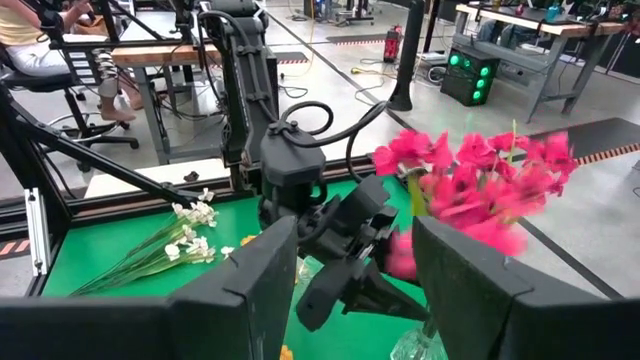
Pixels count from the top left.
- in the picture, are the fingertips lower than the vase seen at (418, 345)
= no
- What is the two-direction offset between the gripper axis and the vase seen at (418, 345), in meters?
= 0.114 to the right, then 0.283 down
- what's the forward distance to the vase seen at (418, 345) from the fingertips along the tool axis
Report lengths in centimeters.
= 20.8
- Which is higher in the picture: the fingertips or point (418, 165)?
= point (418, 165)
